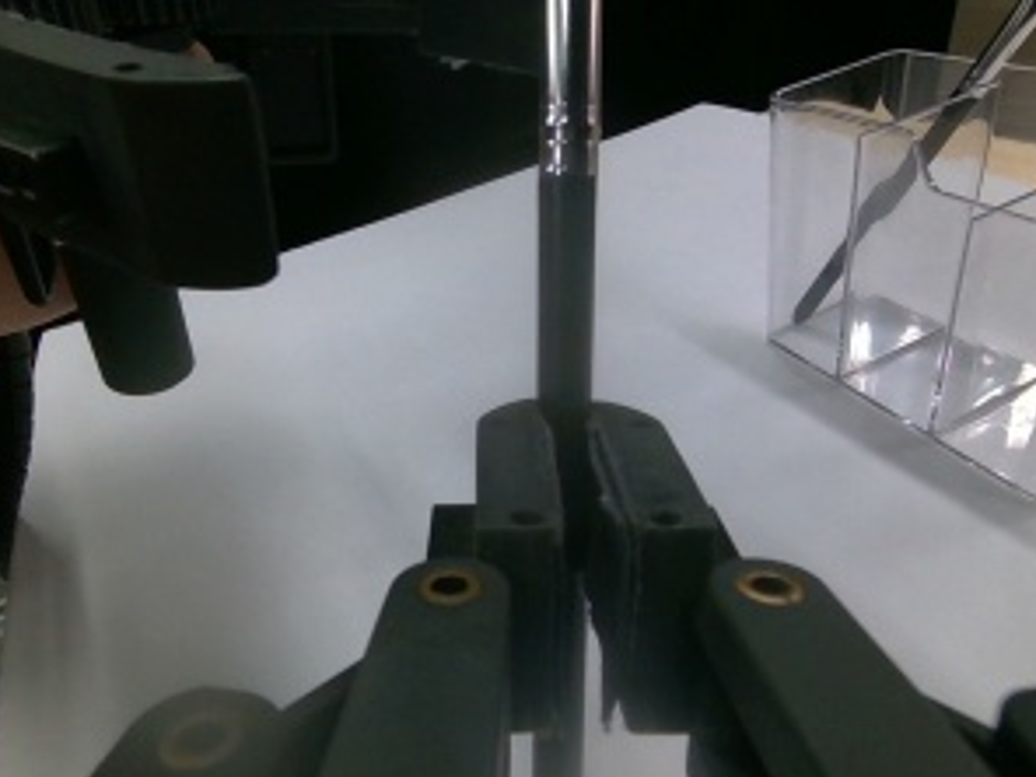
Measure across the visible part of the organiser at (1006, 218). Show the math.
True size ~ 12.9 cm
Edge pixels: (1000, 477), (1006, 71)
Size in the image = sqrt((1006 - 1000)**2 + (477 - 71)**2) = 406 px
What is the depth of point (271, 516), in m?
0.289
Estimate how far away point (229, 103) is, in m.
0.073
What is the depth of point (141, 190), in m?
0.075
